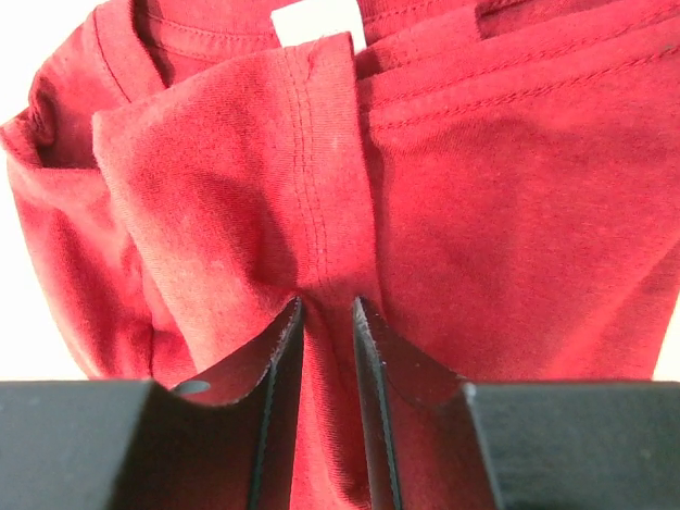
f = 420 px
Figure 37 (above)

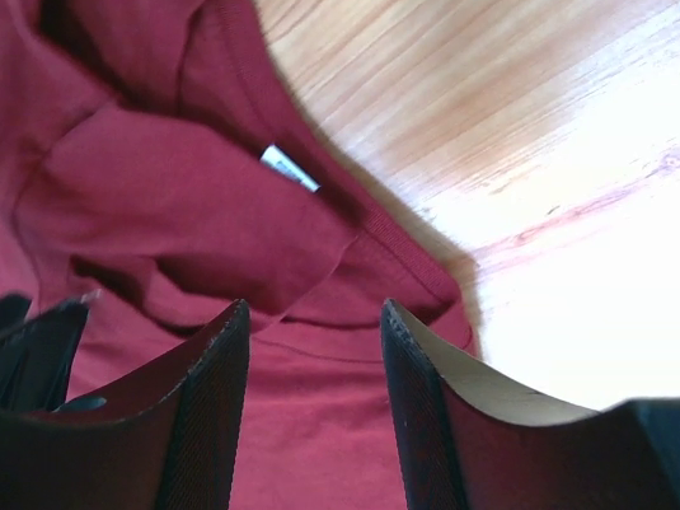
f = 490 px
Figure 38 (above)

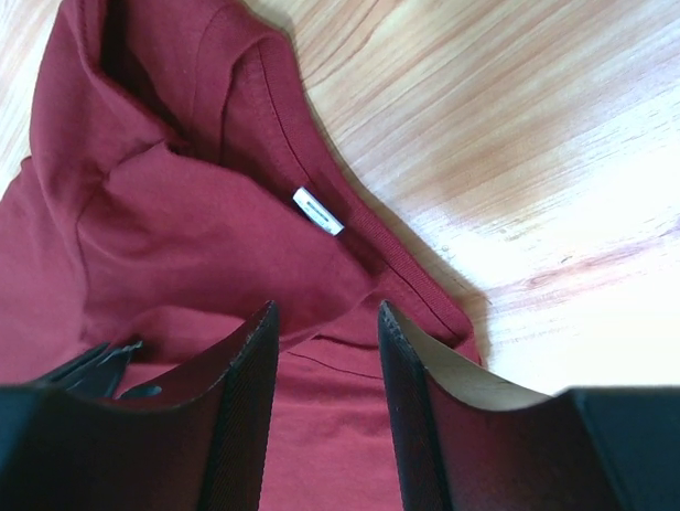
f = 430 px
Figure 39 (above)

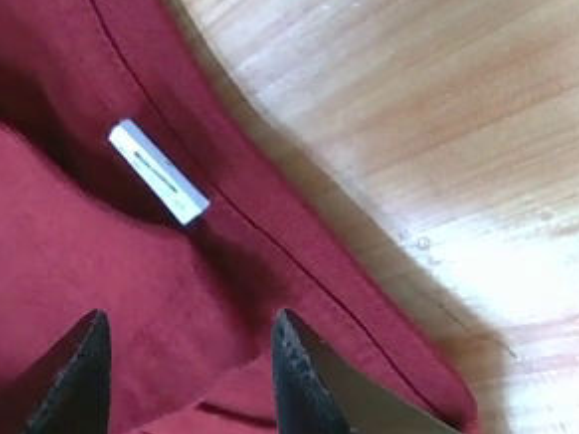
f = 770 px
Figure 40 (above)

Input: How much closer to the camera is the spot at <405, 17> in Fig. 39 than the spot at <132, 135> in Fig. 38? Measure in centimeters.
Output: 5.2 centimeters
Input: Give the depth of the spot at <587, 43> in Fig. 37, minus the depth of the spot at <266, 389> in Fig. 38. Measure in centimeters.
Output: -15.6 centimeters
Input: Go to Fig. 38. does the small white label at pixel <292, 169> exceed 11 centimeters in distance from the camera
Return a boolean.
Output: true
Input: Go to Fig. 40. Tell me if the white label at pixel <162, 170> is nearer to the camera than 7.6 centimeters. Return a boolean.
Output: false
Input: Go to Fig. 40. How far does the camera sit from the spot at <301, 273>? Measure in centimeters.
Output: 17.4 centimeters
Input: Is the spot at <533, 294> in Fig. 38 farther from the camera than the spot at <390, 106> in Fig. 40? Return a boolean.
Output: true
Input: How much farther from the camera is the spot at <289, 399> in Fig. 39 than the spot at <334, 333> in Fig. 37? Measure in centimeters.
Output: 11.6 centimeters
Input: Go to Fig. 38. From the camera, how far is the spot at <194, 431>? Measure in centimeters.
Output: 8.3 centimeters
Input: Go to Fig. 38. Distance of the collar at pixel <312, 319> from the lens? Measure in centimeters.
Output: 23.7 centimeters
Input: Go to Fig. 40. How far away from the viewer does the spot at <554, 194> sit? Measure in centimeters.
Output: 15.3 centimeters
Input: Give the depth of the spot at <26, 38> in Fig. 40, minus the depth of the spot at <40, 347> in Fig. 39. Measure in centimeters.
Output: -21.1 centimeters
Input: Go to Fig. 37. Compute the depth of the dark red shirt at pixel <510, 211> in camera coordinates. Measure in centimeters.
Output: 12.8 centimeters
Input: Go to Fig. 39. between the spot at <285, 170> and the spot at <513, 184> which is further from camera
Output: the spot at <285, 170>
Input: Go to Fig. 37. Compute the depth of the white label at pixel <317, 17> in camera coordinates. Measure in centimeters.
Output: 12.6 centimeters
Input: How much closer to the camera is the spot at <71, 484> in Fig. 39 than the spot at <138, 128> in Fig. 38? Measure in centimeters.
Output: 16.8 centimeters
